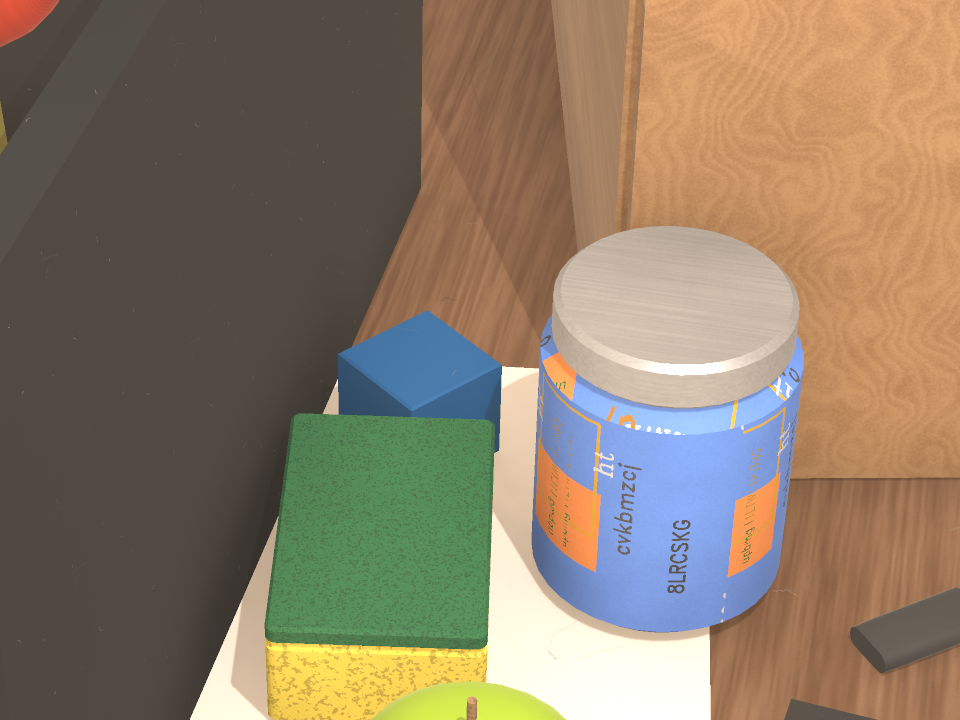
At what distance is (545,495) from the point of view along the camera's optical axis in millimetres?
761

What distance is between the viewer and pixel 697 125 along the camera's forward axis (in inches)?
29.33

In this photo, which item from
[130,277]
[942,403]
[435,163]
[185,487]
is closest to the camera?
[130,277]

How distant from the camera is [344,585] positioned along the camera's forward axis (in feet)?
2.40

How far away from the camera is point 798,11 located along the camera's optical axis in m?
0.72

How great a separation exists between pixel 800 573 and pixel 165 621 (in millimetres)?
201

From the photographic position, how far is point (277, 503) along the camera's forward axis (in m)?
0.80

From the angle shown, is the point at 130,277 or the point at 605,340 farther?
the point at 605,340

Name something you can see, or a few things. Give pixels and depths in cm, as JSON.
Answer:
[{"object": "sponge", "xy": [378, 563], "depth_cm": 73.8}]

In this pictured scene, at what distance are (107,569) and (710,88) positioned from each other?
0.721 feet

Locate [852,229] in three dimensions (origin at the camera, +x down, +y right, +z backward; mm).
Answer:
(-37, 107, -769)

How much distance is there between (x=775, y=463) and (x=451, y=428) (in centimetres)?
10.0

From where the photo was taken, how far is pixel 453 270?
35.86 inches

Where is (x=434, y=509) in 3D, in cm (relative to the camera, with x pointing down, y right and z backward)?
(4.2, -1.3, -75.6)

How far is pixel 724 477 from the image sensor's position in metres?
0.73

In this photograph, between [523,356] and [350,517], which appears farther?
[523,356]

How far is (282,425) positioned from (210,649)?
0.254 feet

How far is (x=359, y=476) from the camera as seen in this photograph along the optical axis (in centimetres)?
76.6
